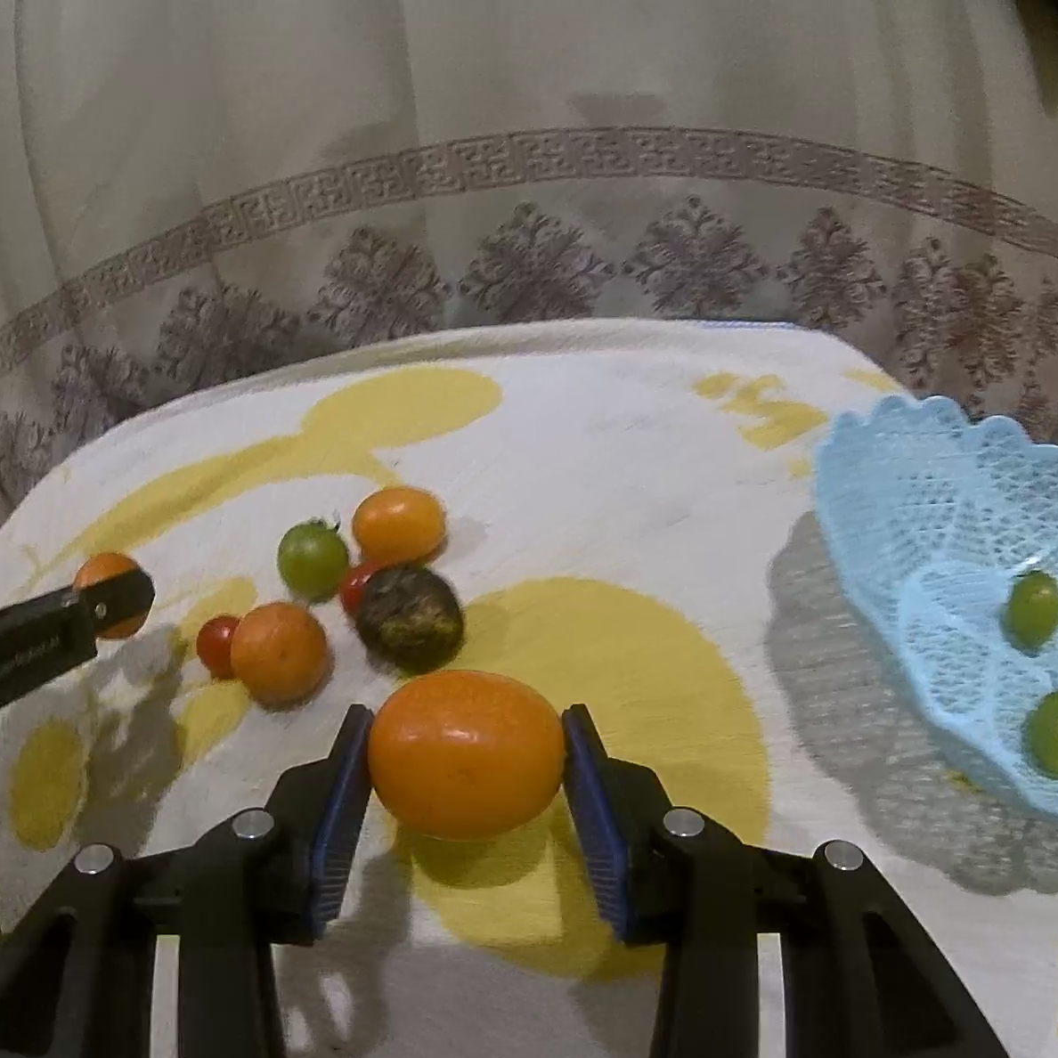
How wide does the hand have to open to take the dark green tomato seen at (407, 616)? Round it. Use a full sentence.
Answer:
For the dark green tomato seen at (407, 616), the width is 4 centimetres.
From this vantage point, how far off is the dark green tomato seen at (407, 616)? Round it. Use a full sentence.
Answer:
The distance between the lens and the dark green tomato seen at (407, 616) is 20 centimetres.
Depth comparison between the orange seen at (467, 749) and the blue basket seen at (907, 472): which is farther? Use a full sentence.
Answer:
Looking at the orange seen at (467, 749) and the blue basket seen at (907, 472), the one further back is the blue basket.
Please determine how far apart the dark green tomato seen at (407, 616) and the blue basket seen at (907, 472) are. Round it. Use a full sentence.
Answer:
The direct distance between the dark green tomato seen at (407, 616) and the blue basket seen at (907, 472) works out to 23 centimetres.
